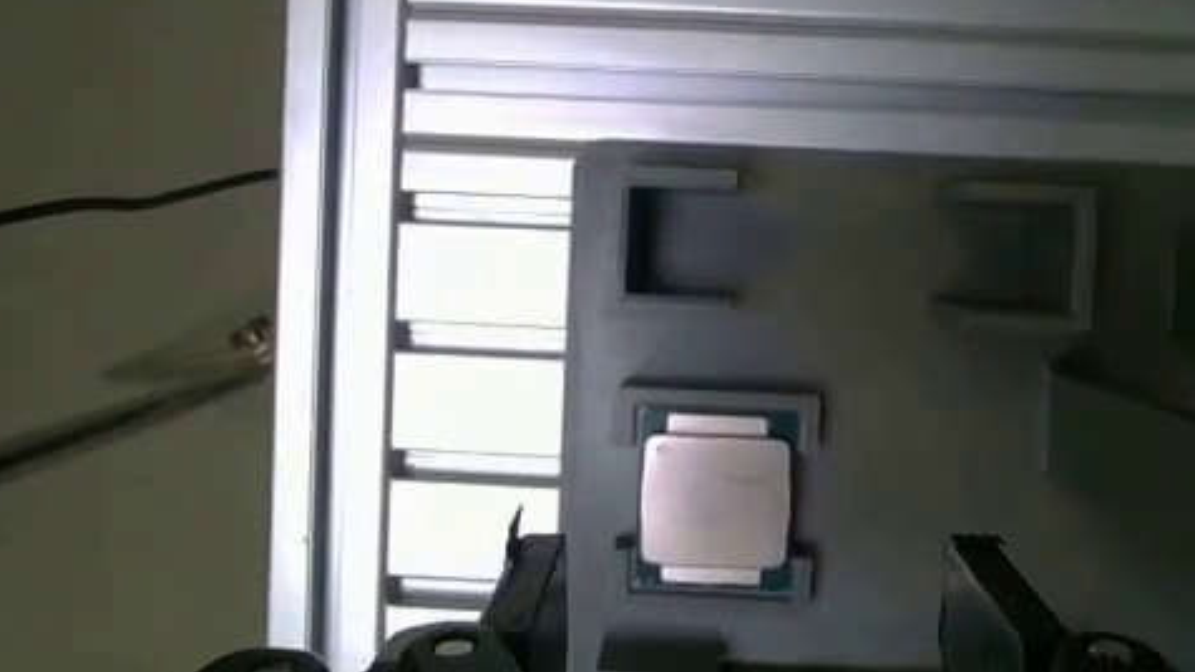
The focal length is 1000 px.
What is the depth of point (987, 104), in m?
0.299
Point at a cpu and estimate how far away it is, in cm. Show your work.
Position in the image: (715, 497)
Edges: (711, 584), (719, 416)
Apparent span = √((719 - 711)² + (584 - 416)²) = 168 px
Actual span ≈ 4.9 cm
Distance from the camera = focal length × actual span / apparent span = 1000 × 4.9 / 168 = 29.2 cm
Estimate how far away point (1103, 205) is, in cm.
29.4
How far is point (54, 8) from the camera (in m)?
1.132
